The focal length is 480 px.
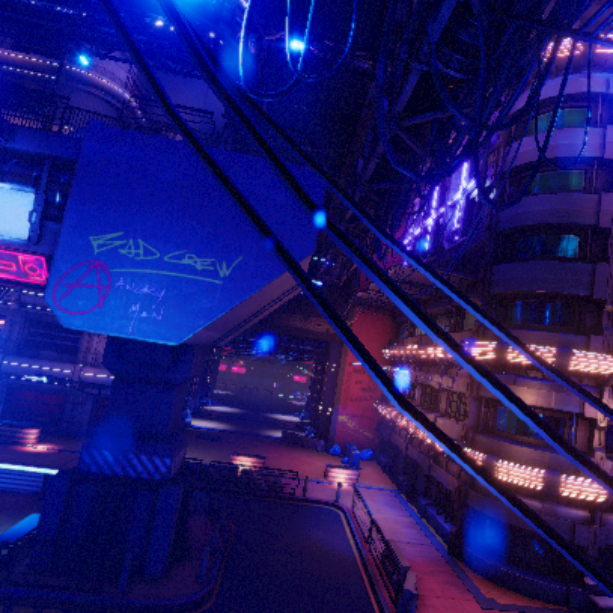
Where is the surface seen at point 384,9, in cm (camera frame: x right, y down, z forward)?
(252, -943, 1474)

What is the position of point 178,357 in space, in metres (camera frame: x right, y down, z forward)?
(-4.33, 1.73, 17.36)

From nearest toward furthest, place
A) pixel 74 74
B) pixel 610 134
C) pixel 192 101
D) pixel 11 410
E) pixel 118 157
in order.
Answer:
pixel 118 157, pixel 610 134, pixel 11 410, pixel 74 74, pixel 192 101

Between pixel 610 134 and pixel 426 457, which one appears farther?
pixel 426 457

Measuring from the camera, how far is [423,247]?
1351 inches

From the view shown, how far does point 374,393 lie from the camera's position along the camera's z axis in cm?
4140

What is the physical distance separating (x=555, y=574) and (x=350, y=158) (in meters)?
20.6

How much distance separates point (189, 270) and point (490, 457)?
544 inches

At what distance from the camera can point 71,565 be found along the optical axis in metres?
16.2

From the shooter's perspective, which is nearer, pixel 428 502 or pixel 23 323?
pixel 428 502

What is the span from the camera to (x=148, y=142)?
1501 cm

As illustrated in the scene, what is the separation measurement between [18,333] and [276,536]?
2377 centimetres

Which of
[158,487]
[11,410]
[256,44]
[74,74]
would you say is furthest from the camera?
[74,74]

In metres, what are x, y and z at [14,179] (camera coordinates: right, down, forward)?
(-8.57, -3.80, 15.15)

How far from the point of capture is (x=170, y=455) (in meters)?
17.1

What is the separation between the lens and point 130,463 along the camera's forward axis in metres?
17.0

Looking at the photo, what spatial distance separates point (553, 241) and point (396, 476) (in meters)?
21.4

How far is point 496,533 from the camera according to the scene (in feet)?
64.9

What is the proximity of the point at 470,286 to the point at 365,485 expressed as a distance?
1535 centimetres

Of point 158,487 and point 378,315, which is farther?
point 378,315

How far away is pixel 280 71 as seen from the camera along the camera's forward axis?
19942mm

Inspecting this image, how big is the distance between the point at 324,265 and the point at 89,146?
67.8 feet

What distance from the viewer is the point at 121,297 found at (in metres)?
14.6
